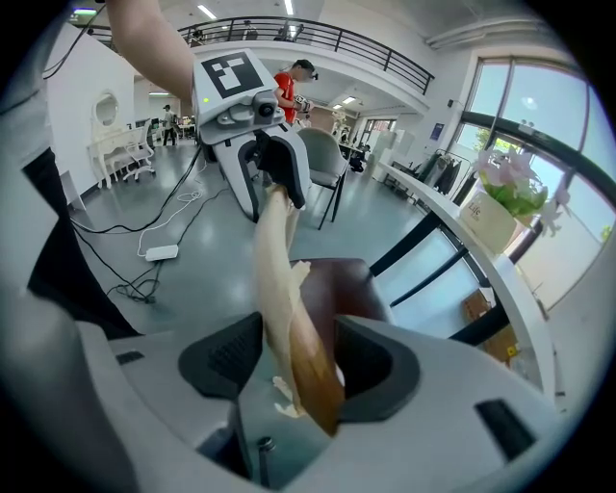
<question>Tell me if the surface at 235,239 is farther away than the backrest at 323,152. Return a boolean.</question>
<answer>True</answer>
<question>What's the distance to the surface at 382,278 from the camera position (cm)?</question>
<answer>Seen from the camera, the surface at 382,278 lies at a depth of 110.7 cm.</answer>
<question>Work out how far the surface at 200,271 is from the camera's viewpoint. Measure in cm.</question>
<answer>Measured from the camera, the surface at 200,271 is 78.9 cm away.</answer>
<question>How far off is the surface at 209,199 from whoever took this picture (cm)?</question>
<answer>Along the camera's viewing axis, the surface at 209,199 is 130.8 cm out.</answer>
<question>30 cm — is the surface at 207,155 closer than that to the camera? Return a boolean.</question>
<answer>True</answer>
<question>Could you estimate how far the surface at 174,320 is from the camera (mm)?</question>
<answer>The surface at 174,320 appears at a camera distance of 556 mm.</answer>
